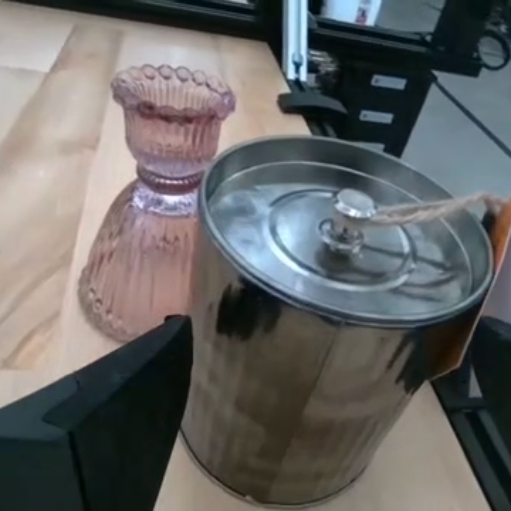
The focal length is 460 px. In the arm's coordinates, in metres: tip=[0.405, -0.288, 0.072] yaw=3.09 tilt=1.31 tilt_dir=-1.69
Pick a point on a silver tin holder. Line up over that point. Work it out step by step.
Silver tin holder: at (334, 312)
Spot straight below the gripper: (337, 340)
Error right in the picture ≈ -0.005 m
Error up in the picture ≈ -0.006 m (measured in the arm's xy plane; from this camera angle, the point appears above the landing spot)
Picture right, in the arm's axes = (cos(yaw), sin(yaw)) = (cos(3.09), sin(3.09)) = (-0.999, 0.052)
Picture up, in the arm's axes = (-sin(yaw), cos(yaw)) = (-0.052, -0.999)
Move = error right × picture right + error up × picture up = -0.005 × (-0.999, 0.052) + (-0.006) × (-0.052, -0.999) = (0.005, 0.006) m
Target = tip + move = (0.405, -0.288) + (0.005, 0.006) = (0.410, -0.282) m
Length of the move = √(0.005² + 0.006²) = 0.008 m
Lined up already (within 0.02 m)? 0.008 < 0.02, so yes
